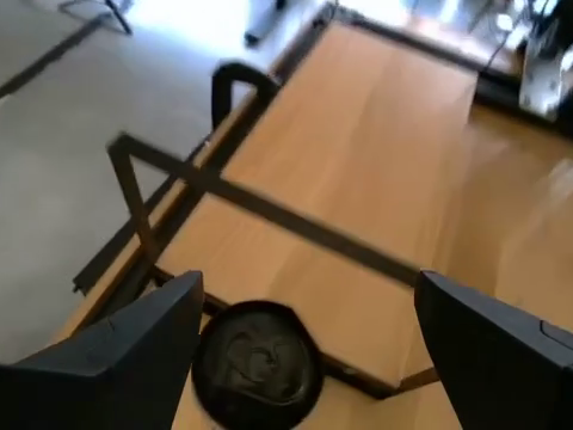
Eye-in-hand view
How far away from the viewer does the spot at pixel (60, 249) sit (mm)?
~1161mm.

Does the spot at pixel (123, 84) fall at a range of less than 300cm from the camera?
Yes.

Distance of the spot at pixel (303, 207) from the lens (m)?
~0.336m.

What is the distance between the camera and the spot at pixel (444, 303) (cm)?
~9.0cm.

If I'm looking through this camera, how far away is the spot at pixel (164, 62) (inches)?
~69.5in.

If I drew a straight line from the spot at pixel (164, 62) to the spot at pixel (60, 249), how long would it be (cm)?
~101.9cm.

